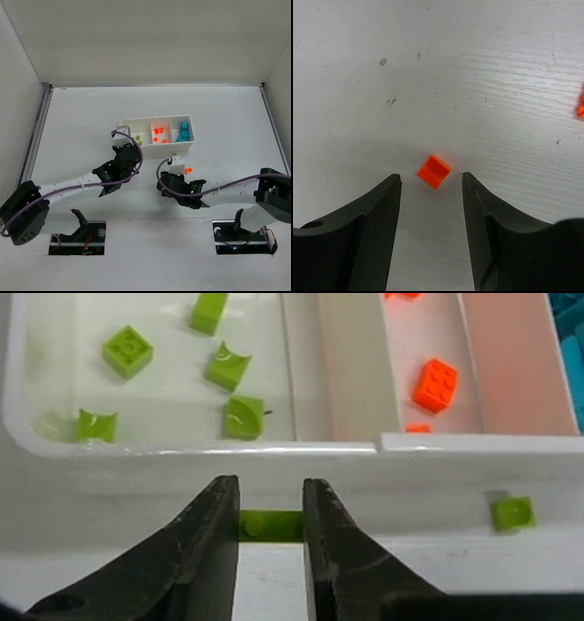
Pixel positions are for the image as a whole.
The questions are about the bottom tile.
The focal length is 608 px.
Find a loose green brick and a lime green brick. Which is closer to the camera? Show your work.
Loose green brick: at (513, 512), depth ~ 31.1 cm
Lime green brick: at (270, 525), depth ~ 13.9 cm
Comparison: 13.9 < 31.1
Closer: lime green brick
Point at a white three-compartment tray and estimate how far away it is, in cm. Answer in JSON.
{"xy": [177, 460], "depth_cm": 19.2}
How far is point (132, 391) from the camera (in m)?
0.277
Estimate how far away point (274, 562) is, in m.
0.274
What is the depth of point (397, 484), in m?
0.284
